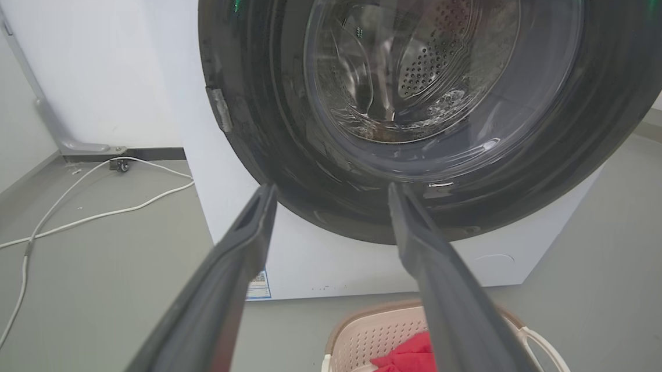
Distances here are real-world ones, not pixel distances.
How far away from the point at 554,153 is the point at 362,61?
0.900 ft

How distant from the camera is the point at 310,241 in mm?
474

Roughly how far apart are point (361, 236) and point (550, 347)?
29.2 cm

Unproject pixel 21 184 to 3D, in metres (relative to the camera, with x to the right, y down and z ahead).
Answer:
(-0.986, -0.002, 0.876)

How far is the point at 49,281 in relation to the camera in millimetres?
651

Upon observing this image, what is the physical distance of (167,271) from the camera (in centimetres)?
67.9

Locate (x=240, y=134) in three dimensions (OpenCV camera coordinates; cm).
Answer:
(-10.0, -5.7, 31.2)

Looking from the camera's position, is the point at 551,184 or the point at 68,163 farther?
the point at 68,163

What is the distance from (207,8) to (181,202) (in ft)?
2.459

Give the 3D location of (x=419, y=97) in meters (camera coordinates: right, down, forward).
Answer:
(0.121, -0.122, 0.383)

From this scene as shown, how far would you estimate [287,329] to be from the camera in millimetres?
565

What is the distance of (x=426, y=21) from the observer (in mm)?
322

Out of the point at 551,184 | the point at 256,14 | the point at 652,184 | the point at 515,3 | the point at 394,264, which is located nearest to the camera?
the point at 256,14

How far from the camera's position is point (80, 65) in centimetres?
82.9

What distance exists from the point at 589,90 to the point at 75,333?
3.079 feet

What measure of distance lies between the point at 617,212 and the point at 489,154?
0.786 metres

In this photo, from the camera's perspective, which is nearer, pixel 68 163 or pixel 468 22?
pixel 468 22

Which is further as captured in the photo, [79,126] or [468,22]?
[79,126]

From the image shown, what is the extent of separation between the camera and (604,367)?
1.621 ft

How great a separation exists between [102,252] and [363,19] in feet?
2.696

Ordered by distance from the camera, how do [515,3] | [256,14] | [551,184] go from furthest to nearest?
[551,184] > [515,3] > [256,14]

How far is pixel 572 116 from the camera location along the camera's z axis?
1.073 feet

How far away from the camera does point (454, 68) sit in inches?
14.27
